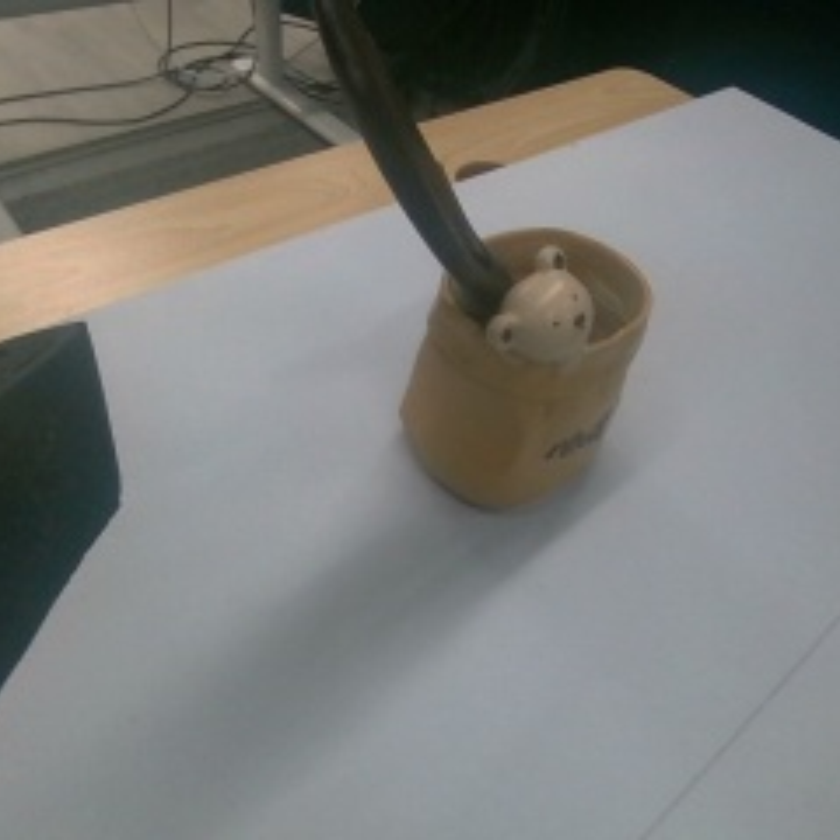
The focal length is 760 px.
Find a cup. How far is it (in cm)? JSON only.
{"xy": [505, 414], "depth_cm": 25.5}
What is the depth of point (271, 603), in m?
0.254
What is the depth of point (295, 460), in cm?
29.7
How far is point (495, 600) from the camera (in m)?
0.266
